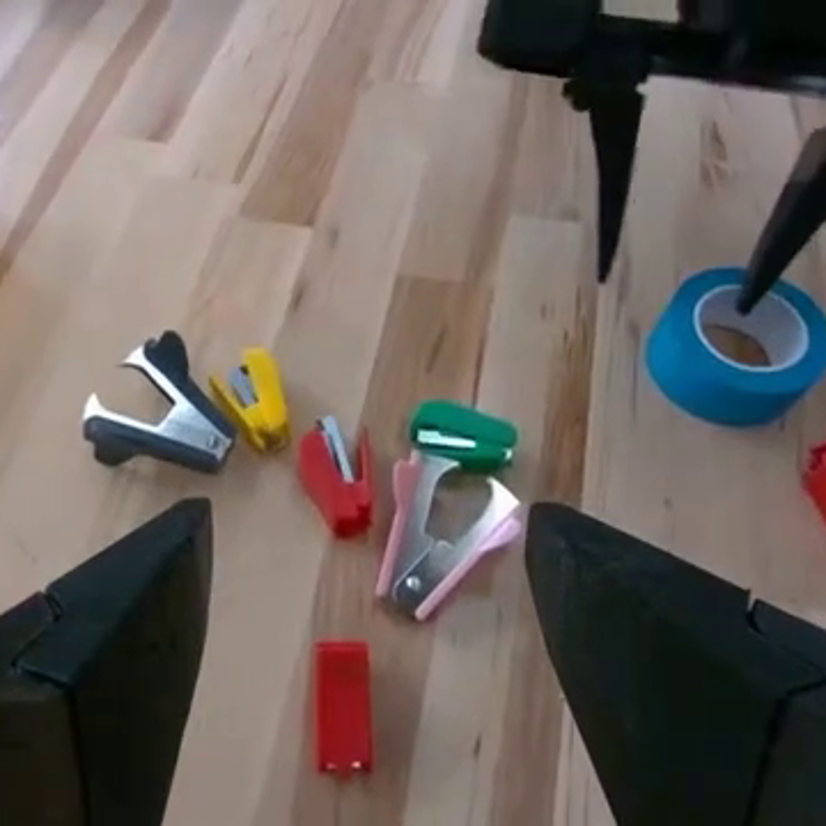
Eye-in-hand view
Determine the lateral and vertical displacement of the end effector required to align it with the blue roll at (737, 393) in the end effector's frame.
15.1 cm right; 3.0 cm down

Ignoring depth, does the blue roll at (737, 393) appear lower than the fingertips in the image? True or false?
False

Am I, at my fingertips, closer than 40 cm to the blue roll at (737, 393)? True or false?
True

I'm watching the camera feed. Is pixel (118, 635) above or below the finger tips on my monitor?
Below

